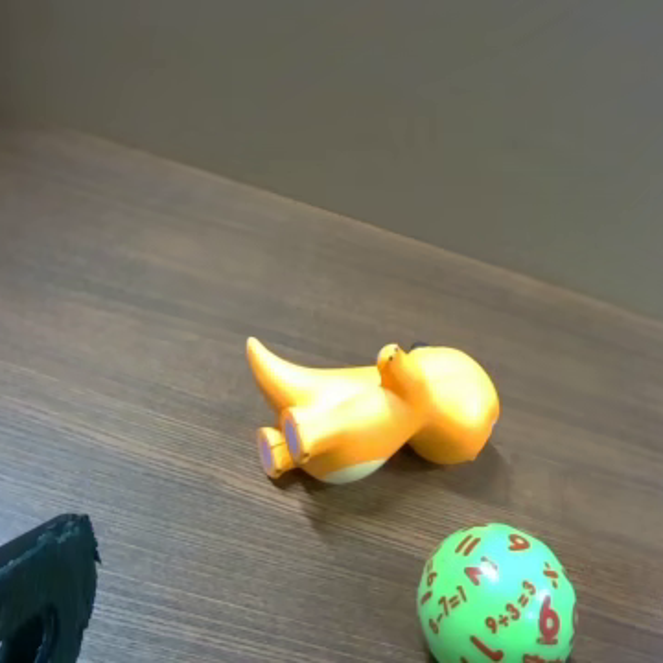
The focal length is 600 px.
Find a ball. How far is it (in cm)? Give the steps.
Position in the image: (492, 593)
Edge pixels: (417, 593), (575, 593)
Apparent span = 575 - 417 = 158 px
Actual span ~ 6.4 cm
Distance from the camera = focal length * actual span / apparent span = 600 * 6.4 / 158 = 24.3 cm
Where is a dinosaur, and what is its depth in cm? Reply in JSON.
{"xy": [376, 415], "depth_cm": 29.9}
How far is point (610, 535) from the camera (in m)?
0.354
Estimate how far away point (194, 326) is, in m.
0.407
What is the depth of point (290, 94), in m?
0.578
